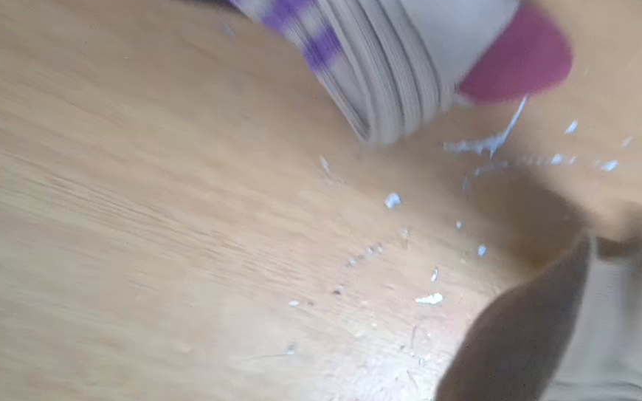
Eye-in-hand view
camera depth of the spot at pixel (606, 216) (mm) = 206
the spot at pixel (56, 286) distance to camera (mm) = 249
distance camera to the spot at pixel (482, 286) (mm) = 218
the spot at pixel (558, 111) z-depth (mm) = 207
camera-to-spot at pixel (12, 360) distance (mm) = 254
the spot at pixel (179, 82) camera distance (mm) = 233
